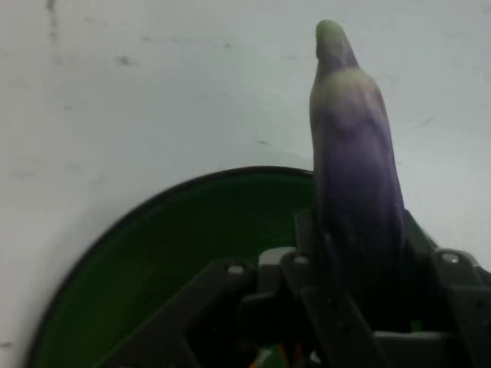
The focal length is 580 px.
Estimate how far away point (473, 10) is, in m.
0.383
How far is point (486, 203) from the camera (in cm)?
34.0
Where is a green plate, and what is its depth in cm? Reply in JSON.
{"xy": [233, 213], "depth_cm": 30.0}
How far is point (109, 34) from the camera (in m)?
0.346
